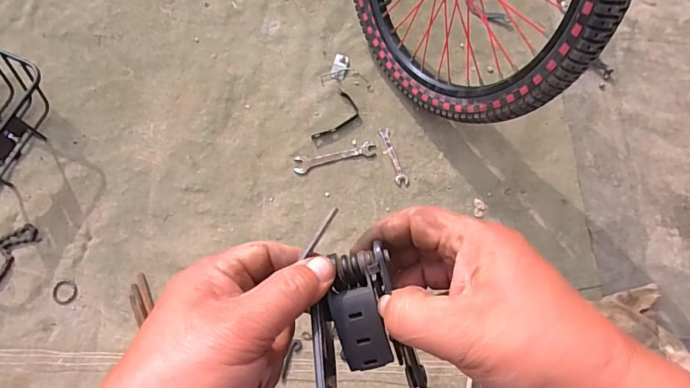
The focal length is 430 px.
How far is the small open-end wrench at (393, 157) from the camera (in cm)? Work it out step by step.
Opposite edges: (381, 128), (404, 187)
Physical size parallel to the image plane ≈ 11.6 cm
Size in pixels = √((404 − 381)² + (187 − 128)²) = 63 px
Depth = focal length × physical size / size in pixels = 430 × 11.6 / 63 = 79.2 cm
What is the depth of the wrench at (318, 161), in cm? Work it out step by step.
Opposite edges: (293, 167), (375, 149)
Physical size parallel to the image plane ≈ 15.3 cm
Size in pixels = √((375 − 293)² + (167 − 149)²) = 84 px
Depth = focal length × physical size / size in pixels = 430 × 15.3 / 84 = 78.3 cm
